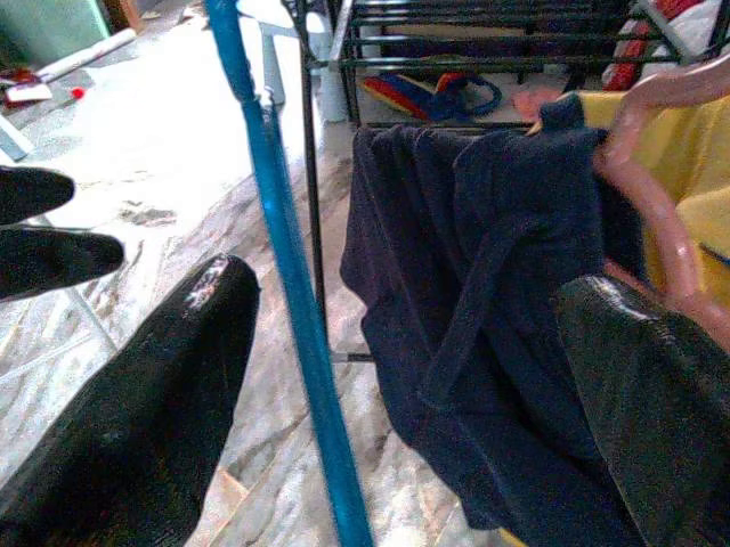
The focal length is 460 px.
Comparing how far the surface at (177, 434) and the surface at (564, 305) are from the camera, the farther is the surface at (564, 305).
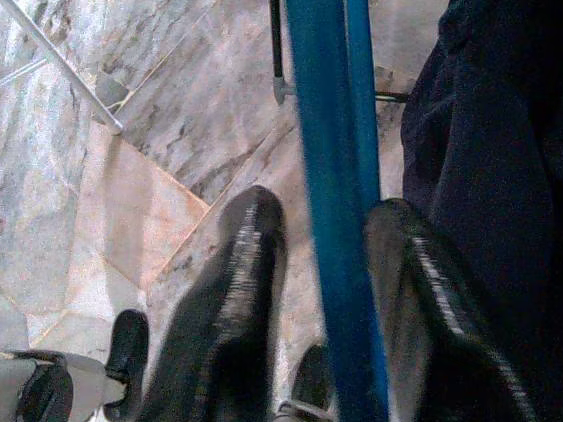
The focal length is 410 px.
Comparing how far the surface at (132, 148) and the surface at (382, 229) are from the camera, the farther is the surface at (132, 148).
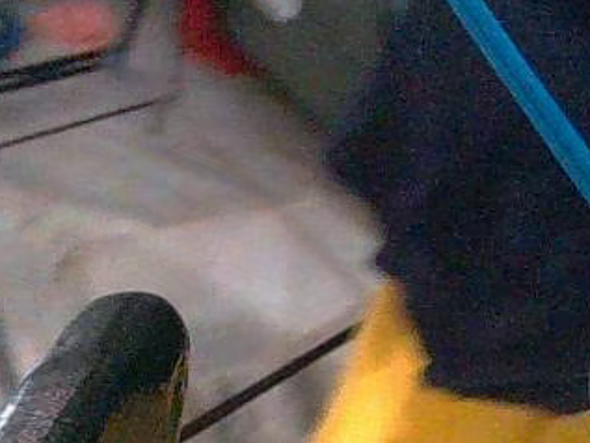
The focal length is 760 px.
Comparing how far the surface at (348, 408) and the surface at (99, 417) are from the camera, the farther is the surface at (348, 408).
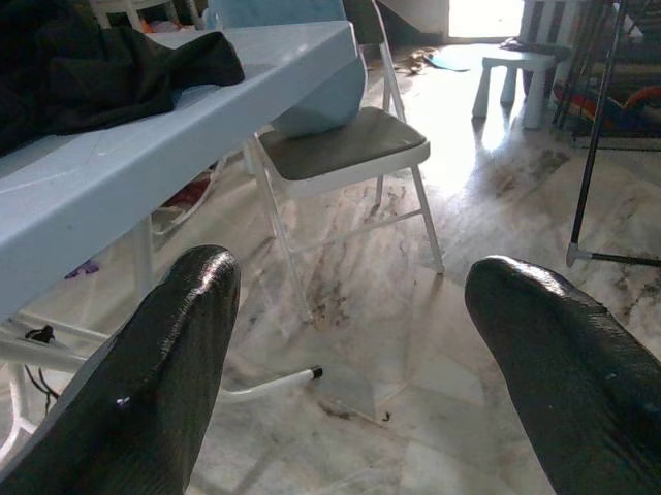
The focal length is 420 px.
Comparing how far the surface at (331, 72) and the surface at (59, 57) are from the camera, the farther is the surface at (331, 72).
